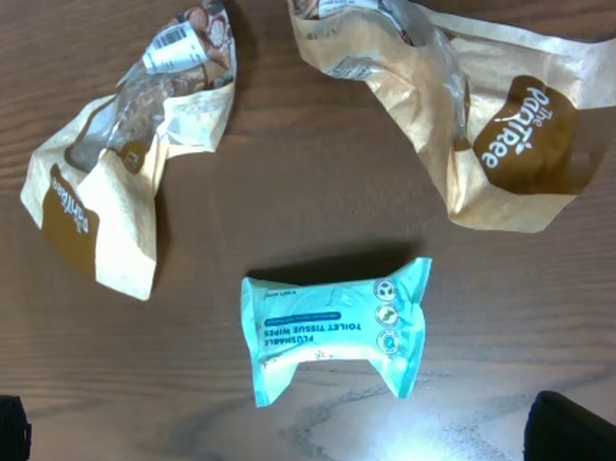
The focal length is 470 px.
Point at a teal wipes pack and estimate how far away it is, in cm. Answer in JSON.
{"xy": [351, 320], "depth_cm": 27.5}
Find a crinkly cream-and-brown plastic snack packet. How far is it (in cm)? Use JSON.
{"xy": [500, 95], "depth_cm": 25.9}
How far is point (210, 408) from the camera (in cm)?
35.1
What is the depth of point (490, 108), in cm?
25.7
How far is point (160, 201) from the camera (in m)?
0.357
